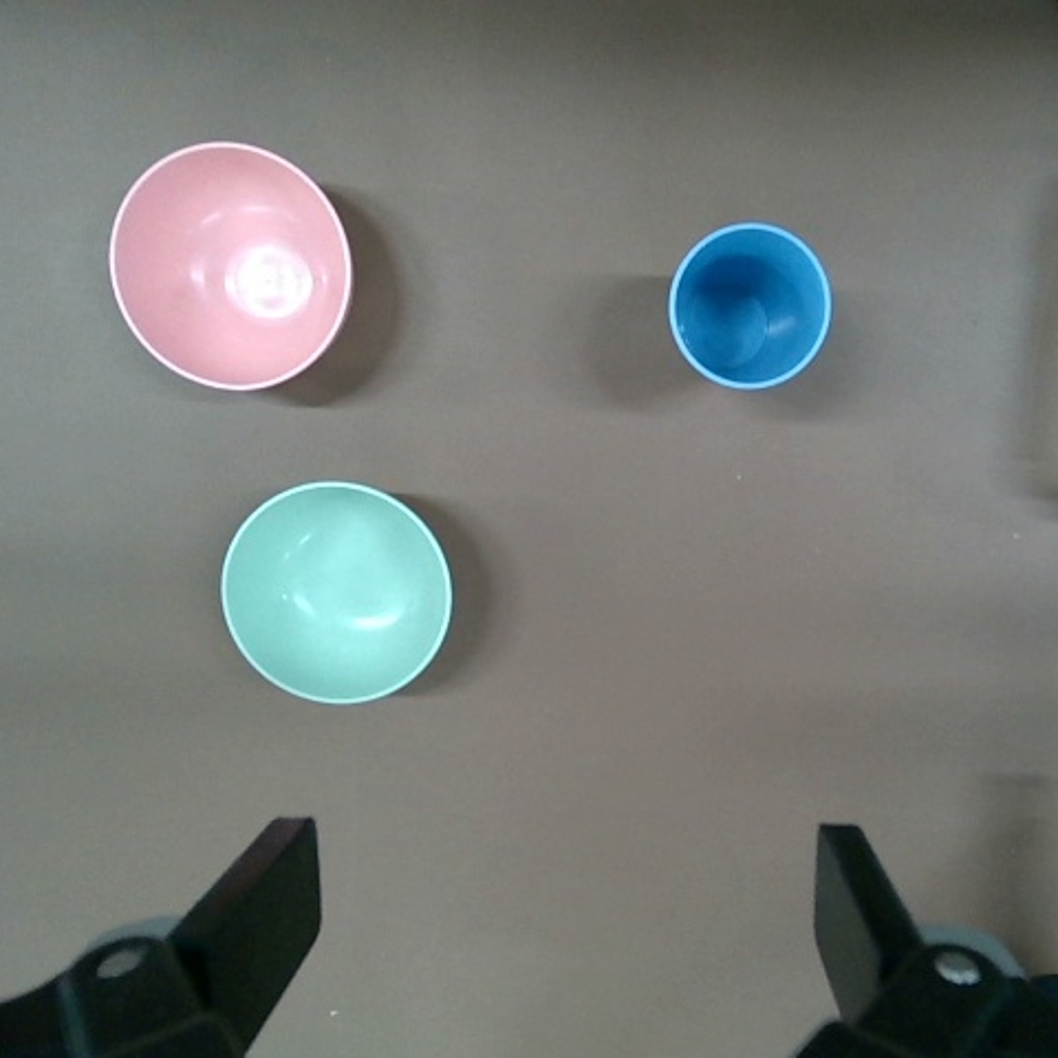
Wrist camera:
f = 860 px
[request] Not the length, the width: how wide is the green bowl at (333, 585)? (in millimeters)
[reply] roughly 135 mm
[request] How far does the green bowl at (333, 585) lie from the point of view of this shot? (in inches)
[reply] roughly 22.0 in
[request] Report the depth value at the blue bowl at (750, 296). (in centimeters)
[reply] roughly 53.2 cm
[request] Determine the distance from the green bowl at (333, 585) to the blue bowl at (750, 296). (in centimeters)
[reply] roughly 32.6 cm
